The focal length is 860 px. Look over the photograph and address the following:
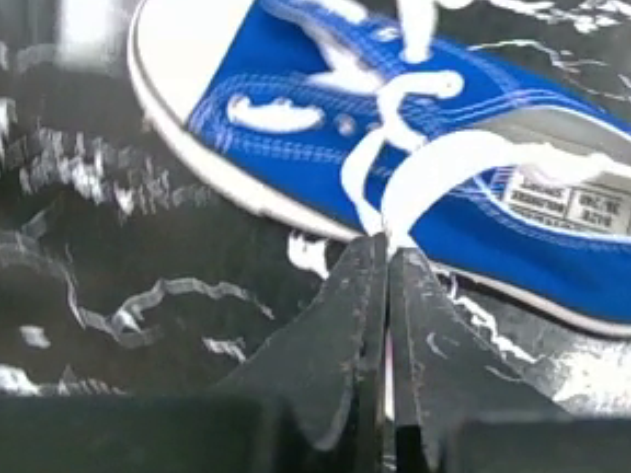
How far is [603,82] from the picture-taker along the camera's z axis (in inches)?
13.29

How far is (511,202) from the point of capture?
318 millimetres

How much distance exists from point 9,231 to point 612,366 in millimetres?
261

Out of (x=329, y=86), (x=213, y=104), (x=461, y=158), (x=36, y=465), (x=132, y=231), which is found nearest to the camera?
(x=36, y=465)

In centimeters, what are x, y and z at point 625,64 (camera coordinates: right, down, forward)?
(12.8, -7.1, 33.7)

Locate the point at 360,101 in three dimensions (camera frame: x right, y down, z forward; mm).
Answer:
(16, -48, 299)

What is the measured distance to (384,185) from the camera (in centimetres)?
29.7

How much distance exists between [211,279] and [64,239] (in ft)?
0.23

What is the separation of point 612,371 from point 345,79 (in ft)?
0.47

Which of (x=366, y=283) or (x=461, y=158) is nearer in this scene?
(x=366, y=283)

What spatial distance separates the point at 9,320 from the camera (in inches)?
14.98

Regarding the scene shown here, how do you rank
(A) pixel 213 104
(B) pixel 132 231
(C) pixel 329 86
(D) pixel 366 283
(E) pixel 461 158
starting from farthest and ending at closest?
(B) pixel 132 231, (A) pixel 213 104, (C) pixel 329 86, (E) pixel 461 158, (D) pixel 366 283

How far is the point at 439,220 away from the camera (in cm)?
29.8

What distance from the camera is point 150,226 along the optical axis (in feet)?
1.23

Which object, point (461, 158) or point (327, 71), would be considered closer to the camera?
point (461, 158)

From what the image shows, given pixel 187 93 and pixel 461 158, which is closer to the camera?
pixel 461 158

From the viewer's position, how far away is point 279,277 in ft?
1.16

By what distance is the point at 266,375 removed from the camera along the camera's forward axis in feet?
0.29

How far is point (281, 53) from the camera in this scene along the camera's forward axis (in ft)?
1.09

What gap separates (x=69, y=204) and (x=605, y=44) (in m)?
0.24

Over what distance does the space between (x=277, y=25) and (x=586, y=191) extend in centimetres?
13.6

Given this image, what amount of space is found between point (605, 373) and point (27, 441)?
30.1 cm

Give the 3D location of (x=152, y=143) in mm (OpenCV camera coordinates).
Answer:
(-71, -42, 385)
